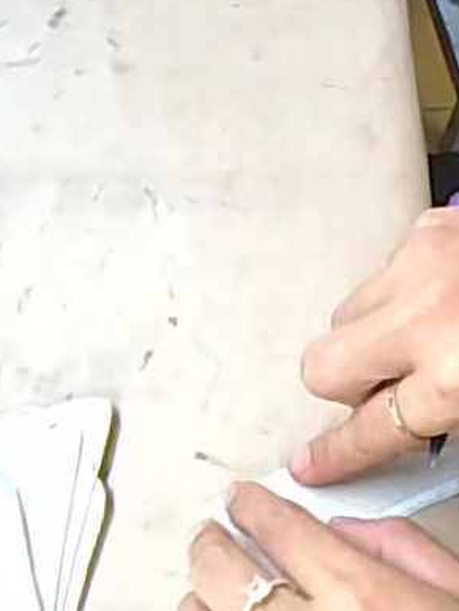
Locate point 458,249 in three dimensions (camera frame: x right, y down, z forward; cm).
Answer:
(7.2, -1.8, 29.0)

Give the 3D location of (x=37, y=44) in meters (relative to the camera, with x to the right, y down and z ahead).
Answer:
(-0.082, -0.112, 0.401)

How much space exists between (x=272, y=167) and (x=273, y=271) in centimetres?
4.5

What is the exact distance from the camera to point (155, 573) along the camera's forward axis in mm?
336

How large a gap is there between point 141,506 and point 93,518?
17 millimetres

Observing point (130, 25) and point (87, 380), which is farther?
point (130, 25)

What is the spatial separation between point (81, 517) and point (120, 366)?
5.6cm

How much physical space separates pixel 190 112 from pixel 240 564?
190 millimetres

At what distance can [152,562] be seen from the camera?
13.28 inches

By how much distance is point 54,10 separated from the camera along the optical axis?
40.6cm

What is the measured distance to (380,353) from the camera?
290mm

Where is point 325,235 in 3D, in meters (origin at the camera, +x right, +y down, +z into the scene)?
(0.038, -0.028, 0.364)

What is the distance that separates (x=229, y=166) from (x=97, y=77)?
7.1 cm

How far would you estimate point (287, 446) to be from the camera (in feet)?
1.12

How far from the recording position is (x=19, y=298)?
36.7 cm

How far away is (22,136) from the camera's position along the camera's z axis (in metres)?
0.39

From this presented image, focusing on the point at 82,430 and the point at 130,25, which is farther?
the point at 130,25

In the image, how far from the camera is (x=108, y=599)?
33.4 cm

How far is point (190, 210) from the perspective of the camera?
372mm

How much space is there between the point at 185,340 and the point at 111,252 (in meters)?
0.05
